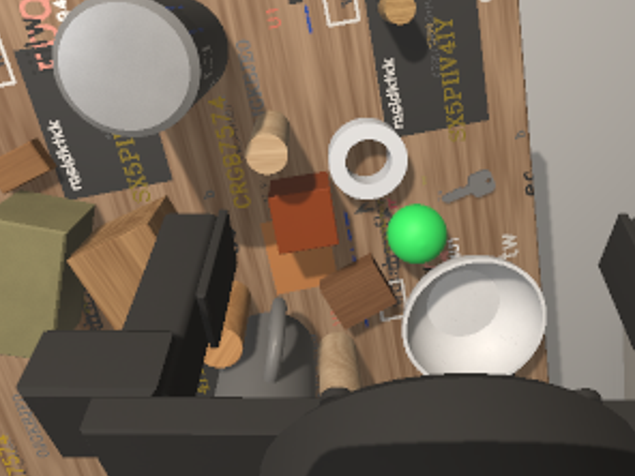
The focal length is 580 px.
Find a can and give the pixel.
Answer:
(138,61)

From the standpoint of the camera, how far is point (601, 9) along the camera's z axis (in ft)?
4.046

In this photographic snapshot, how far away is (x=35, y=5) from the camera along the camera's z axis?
36.6 cm

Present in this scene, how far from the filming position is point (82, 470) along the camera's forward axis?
508 millimetres

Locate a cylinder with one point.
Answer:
(397, 7)

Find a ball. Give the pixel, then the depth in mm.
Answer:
(417, 234), 390 mm

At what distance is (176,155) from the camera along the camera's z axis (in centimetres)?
40.6

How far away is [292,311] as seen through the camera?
457 mm

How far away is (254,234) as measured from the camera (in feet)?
1.415

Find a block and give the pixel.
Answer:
(303, 213)

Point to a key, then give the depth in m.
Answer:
(473, 187), 0.418 m

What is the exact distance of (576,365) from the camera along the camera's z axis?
1.606 m
